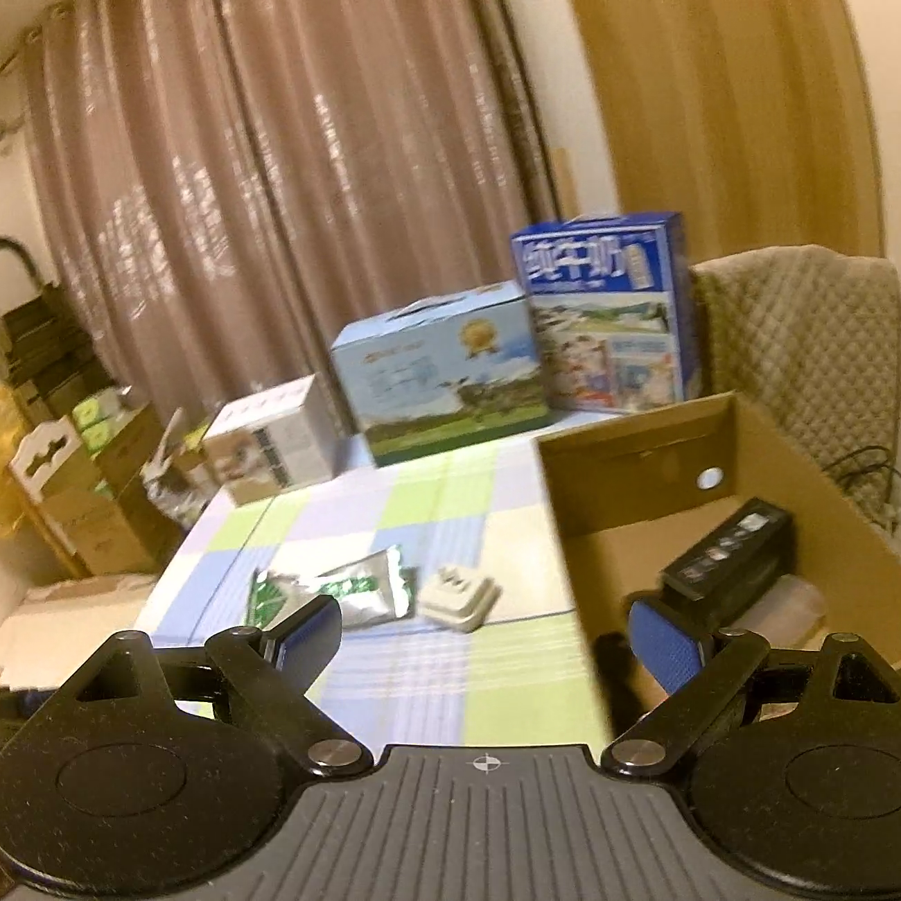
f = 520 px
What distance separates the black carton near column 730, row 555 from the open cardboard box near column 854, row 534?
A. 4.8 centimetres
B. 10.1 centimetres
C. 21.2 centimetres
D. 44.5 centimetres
B

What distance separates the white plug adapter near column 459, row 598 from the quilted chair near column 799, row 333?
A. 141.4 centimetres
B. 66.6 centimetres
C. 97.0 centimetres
B

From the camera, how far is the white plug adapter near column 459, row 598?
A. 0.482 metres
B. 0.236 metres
A

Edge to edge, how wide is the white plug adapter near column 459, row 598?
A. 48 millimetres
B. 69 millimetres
B

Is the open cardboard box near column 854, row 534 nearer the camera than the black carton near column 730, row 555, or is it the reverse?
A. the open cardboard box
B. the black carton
A

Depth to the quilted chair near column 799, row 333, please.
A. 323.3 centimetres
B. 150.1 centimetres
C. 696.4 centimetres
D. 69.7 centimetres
D

